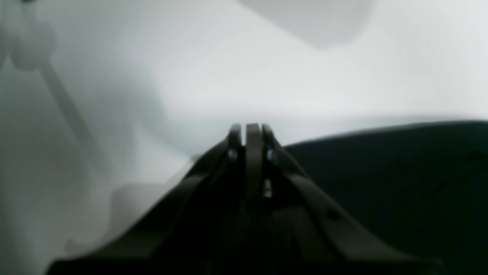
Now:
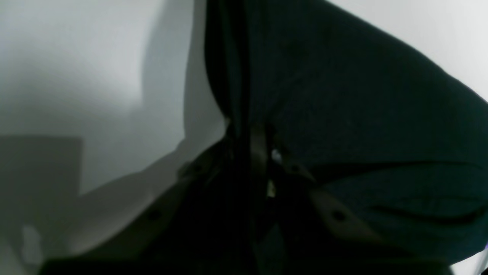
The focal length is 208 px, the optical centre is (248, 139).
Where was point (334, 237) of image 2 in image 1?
on the gripper
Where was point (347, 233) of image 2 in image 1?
on the gripper
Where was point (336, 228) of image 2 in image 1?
on the gripper
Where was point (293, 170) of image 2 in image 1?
on the gripper
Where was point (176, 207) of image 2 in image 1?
on the gripper
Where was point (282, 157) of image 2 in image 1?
on the gripper
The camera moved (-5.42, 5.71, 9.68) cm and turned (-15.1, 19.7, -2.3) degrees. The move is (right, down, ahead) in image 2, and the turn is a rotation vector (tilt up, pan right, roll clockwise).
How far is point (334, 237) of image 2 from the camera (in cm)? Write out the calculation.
In image 1: it moves with the camera, so can't triangulate
Depth by eye ≈ 5.4 cm
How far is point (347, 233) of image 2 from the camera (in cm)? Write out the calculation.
In image 1: it moves with the camera, so can't triangulate
Depth by eye ≈ 5.5 cm
